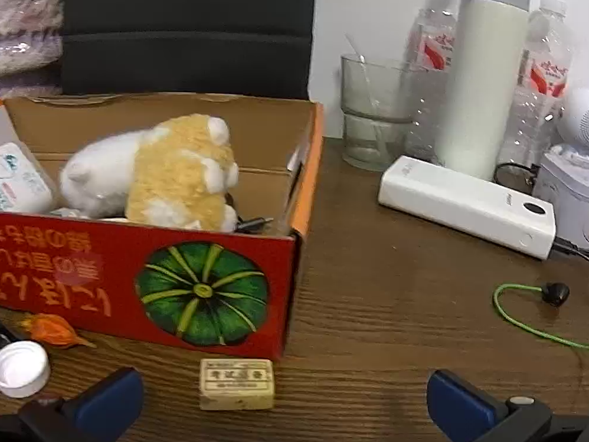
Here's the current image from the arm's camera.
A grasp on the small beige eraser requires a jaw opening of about 3 cm.
